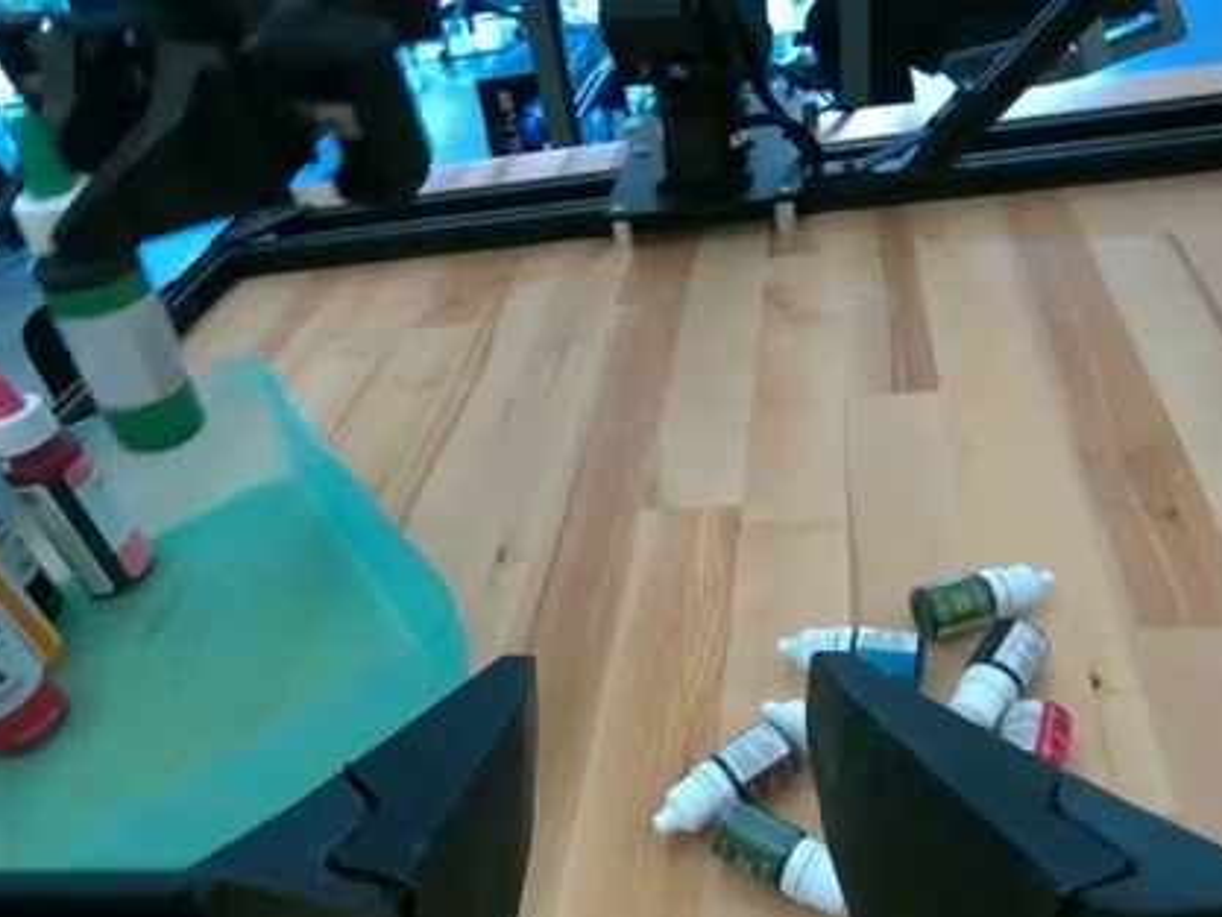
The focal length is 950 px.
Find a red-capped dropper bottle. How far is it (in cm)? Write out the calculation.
Position in the image: (48, 467)
Opposite edges: (20, 494), (82, 450)
Size in the image = sqrt((82 - 20)^2 + (494 - 450)^2) = 76 px
Actual size: about 3.1 cm
Distance from the camera = focal length * actual size / size in the image = 950 * 3.1 / 76 = 38.8 cm
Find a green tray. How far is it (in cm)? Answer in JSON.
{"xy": [276, 648], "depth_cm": 39.5}
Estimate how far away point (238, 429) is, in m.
0.48
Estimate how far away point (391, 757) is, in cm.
7.8
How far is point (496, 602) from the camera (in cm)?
39.2
